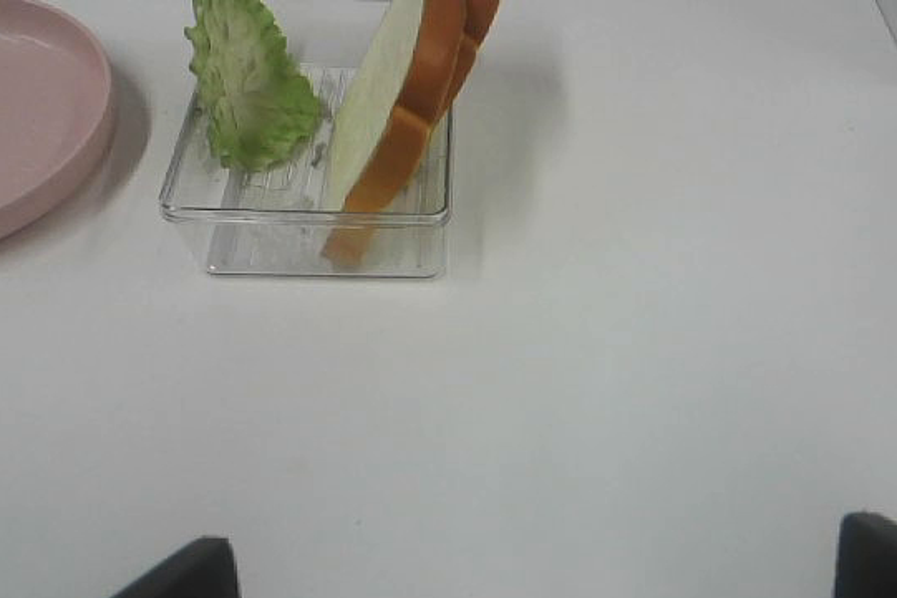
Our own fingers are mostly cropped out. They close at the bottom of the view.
To grasp the lettuce at <249, 85>, the jaws have to slide left.
The along-axis distance from the fingertips to the lettuce at <249, 85> works out to 38.0 centimeters.
For the fingers to point right at the lettuce at <249, 85>, the wrist-cam view says move up.
